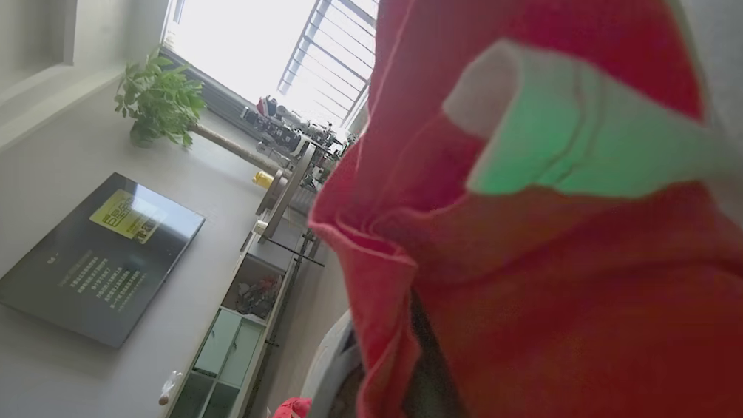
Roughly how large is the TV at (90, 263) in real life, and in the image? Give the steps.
Physical size: about 105.0 cm
Opposite edges: (51, 323), (142, 185)
Size in the image = sqrt((142 - 51)^2 + (323 - 185)^2) = 165 px
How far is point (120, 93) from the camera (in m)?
2.793
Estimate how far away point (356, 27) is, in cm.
286.6
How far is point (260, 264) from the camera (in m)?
2.341
